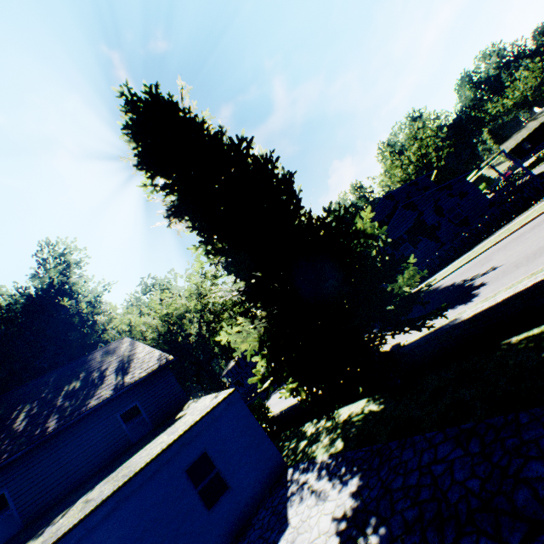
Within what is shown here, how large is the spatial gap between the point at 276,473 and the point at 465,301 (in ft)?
34.2

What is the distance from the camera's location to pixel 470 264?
1675 cm

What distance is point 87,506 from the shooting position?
25.8ft

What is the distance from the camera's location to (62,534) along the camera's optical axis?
6.90 meters

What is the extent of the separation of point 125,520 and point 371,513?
6.88 metres

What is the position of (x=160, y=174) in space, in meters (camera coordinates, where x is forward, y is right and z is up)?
(10.70, -4.40, 3.83)

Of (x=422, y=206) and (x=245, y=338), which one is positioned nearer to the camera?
(x=245, y=338)

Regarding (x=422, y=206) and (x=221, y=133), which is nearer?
(x=221, y=133)

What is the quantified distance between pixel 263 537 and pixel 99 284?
80.3 ft

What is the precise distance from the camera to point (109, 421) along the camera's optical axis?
1275cm

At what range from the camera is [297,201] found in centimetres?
1032

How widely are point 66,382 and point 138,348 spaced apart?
390 cm

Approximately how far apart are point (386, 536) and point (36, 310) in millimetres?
31424

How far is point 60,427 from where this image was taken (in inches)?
461

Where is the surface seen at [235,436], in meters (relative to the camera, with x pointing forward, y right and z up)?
(10.23, -1.36, -6.18)

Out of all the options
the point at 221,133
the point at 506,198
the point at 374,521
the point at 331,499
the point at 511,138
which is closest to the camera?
the point at 374,521

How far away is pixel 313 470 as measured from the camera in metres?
8.53

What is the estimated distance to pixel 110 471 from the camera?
10242 mm

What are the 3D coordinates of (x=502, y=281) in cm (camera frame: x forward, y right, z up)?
(1059, 899, -38)

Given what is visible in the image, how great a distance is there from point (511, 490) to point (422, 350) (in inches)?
218

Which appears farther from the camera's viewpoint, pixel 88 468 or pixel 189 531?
pixel 88 468

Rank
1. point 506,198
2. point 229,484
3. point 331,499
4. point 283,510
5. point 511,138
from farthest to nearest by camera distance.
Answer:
point 511,138
point 506,198
point 229,484
point 283,510
point 331,499

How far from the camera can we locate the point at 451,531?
12.8 ft
